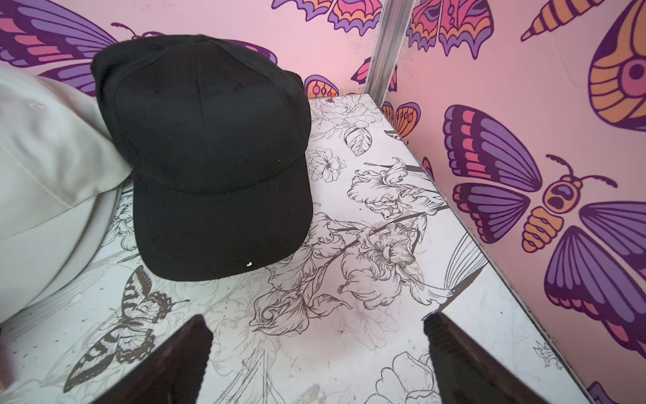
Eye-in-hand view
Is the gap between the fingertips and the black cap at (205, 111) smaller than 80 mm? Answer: No
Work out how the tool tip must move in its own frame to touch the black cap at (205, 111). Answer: 91 mm to the left, 65 mm up, 128 mm forward
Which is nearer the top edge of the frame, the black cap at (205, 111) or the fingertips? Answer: The black cap at (205, 111)
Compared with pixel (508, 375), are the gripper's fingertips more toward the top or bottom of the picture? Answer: Top
